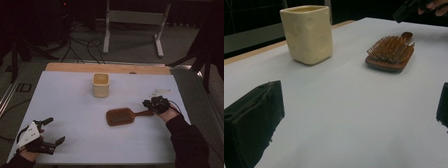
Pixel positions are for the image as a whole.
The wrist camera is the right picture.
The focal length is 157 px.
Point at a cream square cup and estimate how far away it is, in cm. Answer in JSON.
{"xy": [307, 29], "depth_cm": 29.7}
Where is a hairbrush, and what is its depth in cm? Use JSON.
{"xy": [390, 53], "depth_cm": 31.4}
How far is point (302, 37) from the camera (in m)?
0.30
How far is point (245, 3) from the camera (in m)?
1.58
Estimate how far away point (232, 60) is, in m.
0.43
